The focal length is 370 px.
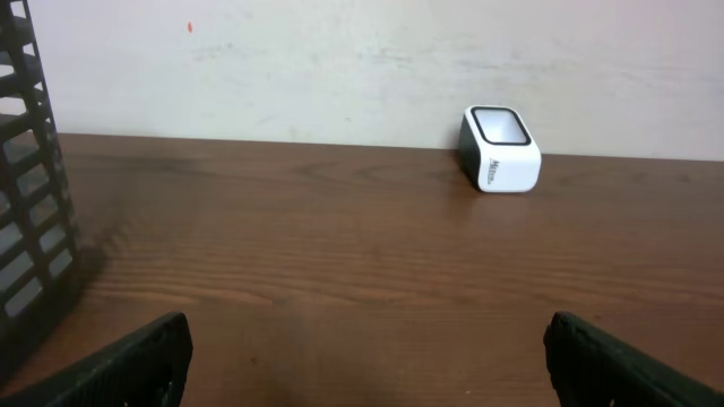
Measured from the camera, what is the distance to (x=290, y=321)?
0.996ft

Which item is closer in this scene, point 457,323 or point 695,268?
point 457,323

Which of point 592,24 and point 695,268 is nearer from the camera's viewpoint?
point 695,268

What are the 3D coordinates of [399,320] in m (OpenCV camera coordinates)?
(0.030, 0.099, 0.313)

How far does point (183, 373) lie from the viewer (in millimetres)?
93

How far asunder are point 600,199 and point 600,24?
0.26 meters

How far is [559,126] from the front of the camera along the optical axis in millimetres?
622

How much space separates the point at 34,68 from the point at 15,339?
0.577 feet

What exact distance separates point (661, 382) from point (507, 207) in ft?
1.45

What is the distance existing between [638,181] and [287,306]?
578 millimetres

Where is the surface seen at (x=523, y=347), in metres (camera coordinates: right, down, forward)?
(0.129, 0.117, 0.297)

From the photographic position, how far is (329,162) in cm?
55.5

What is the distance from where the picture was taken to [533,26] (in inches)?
21.13

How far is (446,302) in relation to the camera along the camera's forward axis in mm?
334

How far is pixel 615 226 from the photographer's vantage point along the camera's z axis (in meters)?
0.46

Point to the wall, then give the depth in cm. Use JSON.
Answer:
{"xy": [339, 57], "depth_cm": 54.1}

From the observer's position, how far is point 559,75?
57.6 centimetres

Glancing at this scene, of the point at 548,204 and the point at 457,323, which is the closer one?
the point at 457,323
